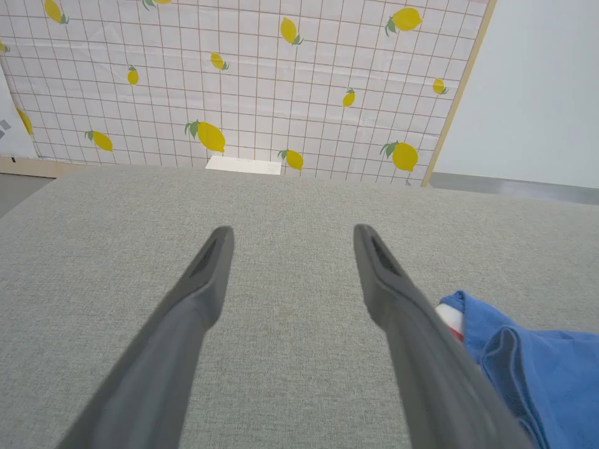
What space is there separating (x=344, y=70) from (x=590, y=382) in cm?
78.6

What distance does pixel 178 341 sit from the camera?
6.9cm

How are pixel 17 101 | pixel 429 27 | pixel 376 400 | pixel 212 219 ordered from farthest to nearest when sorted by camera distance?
pixel 17 101 > pixel 429 27 > pixel 212 219 > pixel 376 400

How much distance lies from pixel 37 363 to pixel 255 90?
78.5cm

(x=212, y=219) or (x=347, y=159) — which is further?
(x=347, y=159)

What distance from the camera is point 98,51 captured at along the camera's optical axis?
742 millimetres

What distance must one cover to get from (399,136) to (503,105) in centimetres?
42.7

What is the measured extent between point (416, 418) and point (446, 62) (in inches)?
36.79

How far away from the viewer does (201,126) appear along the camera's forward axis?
34.58 inches

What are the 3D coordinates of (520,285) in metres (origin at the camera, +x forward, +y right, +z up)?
(0.293, 0.207, -0.058)

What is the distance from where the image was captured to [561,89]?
0.99 m

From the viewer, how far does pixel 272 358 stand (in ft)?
0.69

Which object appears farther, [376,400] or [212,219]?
[212,219]

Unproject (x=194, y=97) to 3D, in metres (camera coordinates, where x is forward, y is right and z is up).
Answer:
(0.825, -0.297, 0.360)

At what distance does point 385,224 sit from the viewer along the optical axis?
13.91 inches

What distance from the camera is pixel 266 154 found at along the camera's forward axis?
93.7 centimetres

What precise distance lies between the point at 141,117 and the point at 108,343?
0.84m

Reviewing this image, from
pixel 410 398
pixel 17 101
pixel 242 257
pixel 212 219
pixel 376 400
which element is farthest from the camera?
pixel 17 101

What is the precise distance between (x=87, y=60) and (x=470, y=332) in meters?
1.02

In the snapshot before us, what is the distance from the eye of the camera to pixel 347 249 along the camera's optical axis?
1.011 feet

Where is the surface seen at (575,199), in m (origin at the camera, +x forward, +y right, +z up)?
(1.254, 1.122, 0.101)

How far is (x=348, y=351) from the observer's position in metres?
0.22
